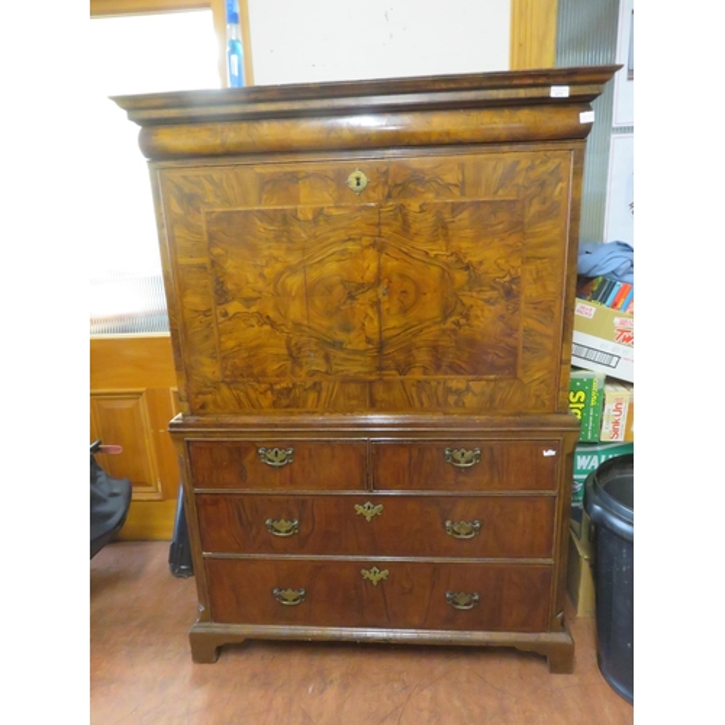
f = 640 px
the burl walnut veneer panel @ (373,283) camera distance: 1.60 m
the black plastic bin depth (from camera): 1.69 m
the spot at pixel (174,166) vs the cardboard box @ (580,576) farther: The cardboard box @ (580,576)
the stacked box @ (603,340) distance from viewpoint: 1.93 m
